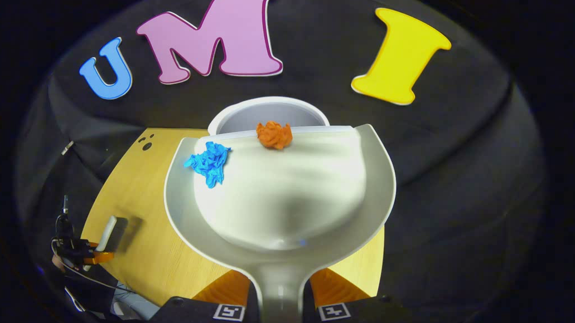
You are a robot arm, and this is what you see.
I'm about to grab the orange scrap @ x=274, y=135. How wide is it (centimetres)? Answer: 3.5 centimetres
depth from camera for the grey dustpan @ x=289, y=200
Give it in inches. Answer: 6.1 inches
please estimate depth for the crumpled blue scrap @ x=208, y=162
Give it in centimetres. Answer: 16.5 centimetres
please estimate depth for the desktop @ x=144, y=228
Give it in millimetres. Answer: 435 millimetres
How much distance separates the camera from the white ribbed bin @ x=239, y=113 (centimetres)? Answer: 36.6 centimetres
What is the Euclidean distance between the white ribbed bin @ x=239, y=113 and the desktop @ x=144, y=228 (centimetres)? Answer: 49.0 centimetres
